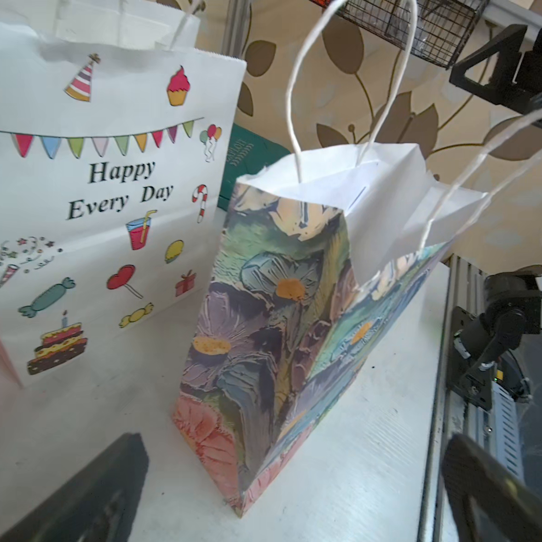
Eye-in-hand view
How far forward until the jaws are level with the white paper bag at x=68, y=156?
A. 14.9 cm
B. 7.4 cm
A
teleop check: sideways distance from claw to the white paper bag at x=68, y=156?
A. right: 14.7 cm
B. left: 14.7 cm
B
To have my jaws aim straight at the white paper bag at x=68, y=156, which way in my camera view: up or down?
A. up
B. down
A
